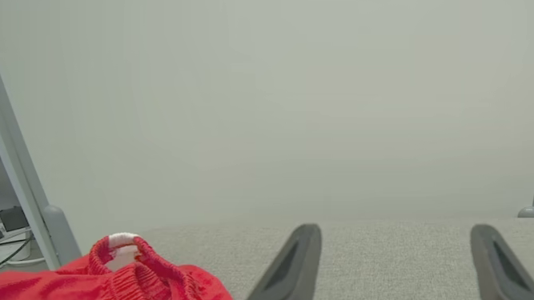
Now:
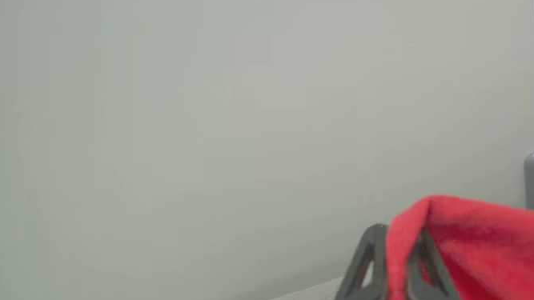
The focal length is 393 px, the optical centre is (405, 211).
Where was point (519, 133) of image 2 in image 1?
[519, 188]
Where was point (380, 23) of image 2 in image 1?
[447, 82]
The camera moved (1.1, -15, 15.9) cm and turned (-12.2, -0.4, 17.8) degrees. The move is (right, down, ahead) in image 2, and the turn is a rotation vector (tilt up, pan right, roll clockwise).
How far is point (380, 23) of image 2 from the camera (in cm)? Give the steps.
In image 1: (447, 82)
Lens distortion: small
With the camera's turn undone = (447, 82) rotated by (12.2, 0.4, -17.8) degrees = (395, -26)
Shift in y = -26 - 23 = -49 px
Pixels from centre = -26 - 211 = -237 px
Depth = (focal length * move down - pixels from centre * move ahead) / shift = (393 * (-15) - (-237) * 15.9) / (-49) = (-5895 - (-3768.3)) / (-49) = -2126.7 / (-49) = 43.4 cm
